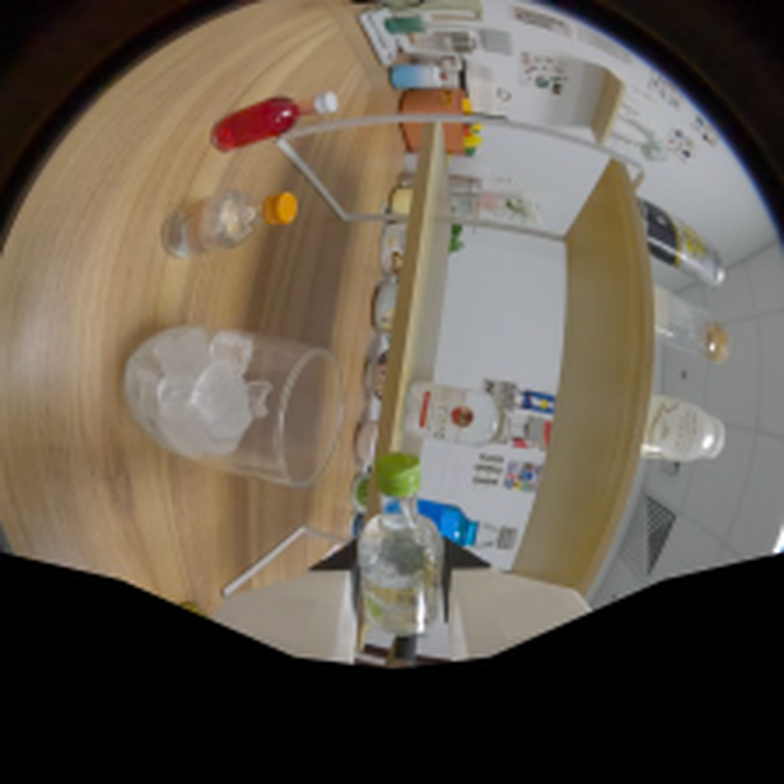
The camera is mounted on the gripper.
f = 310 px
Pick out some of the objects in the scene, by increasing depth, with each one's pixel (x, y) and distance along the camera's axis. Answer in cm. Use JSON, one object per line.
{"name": "ice cube", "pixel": [257, 390], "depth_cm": 10.6}
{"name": "ice cube", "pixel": [218, 397], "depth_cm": 10.6}
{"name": "ice cube", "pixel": [173, 393], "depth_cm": 11.0}
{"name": "ice cube", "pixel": [190, 435], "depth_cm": 11.2}
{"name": "ice cube", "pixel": [145, 383], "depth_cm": 11.4}
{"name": "ice cube", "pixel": [180, 355], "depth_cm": 11.6}
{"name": "ice cube", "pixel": [236, 348], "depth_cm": 11.7}
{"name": "white labeled bottle", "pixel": [432, 411], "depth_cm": 19.5}

